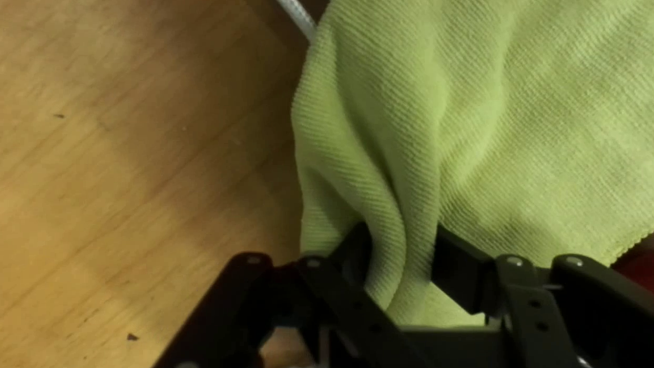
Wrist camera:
Prompt: Depth reading at the spot at [430, 295]? Round it.
Response: 6 inches.

Prompt: How far does the spot at [592, 77] lie from the point of view of this shot? Round it.
Response: 6 inches.

Prompt: Please compute the straight-line distance between the spot at [408, 15] and the spot at [592, 77]. Round it.
Response: 3 inches.

Prompt: What's the spatial distance between the spot at [343, 284] and the spot at [196, 164]? Round it.
Response: 3 inches.

Prompt: Which has the larger depth value, the spot at [234, 119] or the spot at [408, 15]?
Response: The spot at [234, 119].

Prompt: How far back from the lens is the spot at [263, 190]? Round it.
Response: 6 inches.

Prompt: Range to the spot at [343, 284]? Round it.
Response: 4 inches.

